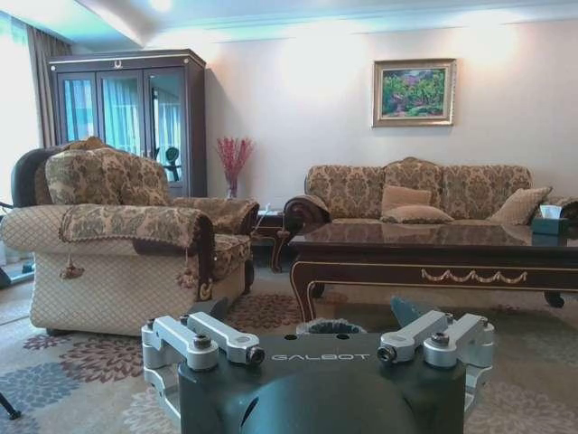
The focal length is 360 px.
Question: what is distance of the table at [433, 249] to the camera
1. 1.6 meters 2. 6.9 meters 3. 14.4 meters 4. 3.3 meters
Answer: 1. 1.6 meters

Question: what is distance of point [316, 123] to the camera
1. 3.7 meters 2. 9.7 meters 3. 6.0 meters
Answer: 1. 3.7 meters

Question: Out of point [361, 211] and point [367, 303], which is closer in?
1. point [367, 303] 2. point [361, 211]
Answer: 1. point [367, 303]

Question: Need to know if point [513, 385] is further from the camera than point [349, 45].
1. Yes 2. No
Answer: 2. No

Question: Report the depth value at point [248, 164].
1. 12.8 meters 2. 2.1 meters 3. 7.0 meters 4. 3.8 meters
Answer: 4. 3.8 meters

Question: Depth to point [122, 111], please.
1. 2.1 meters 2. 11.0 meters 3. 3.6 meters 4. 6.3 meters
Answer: 3. 3.6 meters

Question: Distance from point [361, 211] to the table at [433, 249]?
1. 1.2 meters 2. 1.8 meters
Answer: 2. 1.8 meters

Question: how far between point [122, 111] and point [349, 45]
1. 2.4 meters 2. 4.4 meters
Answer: 1. 2.4 meters

